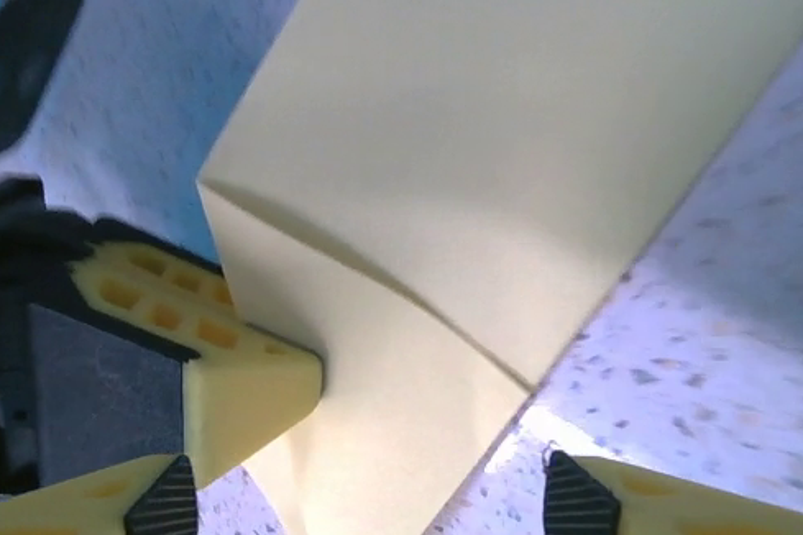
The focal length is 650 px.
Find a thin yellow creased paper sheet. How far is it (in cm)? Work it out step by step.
Position in the image: (511, 66)
Opposite edges: (262, 67), (587, 317)
Size in pixels = sqrt((587 - 262)^2 + (317 - 67)^2) = 410 px
Physical size: about 9.8 cm
Depth = focal length * physical size / size in pixels = 650 * 9.8 / 410 = 15.5 cm
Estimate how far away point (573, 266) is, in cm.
14.2
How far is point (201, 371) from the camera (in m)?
0.133
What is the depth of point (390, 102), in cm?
15.3
